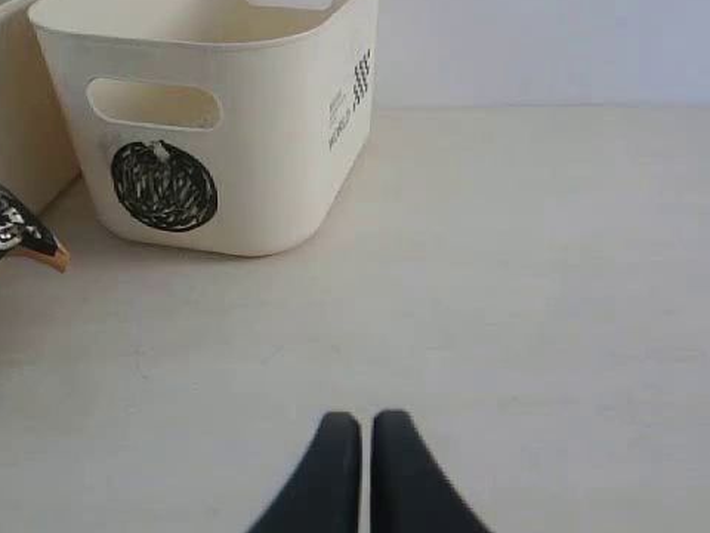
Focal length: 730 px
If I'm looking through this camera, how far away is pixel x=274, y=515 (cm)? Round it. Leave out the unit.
8
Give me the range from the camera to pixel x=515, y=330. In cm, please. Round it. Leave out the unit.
41
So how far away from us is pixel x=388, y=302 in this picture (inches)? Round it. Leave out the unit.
17
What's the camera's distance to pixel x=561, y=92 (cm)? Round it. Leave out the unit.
66
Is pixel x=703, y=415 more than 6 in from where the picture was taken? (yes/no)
Yes.
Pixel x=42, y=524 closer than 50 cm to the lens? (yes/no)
Yes.
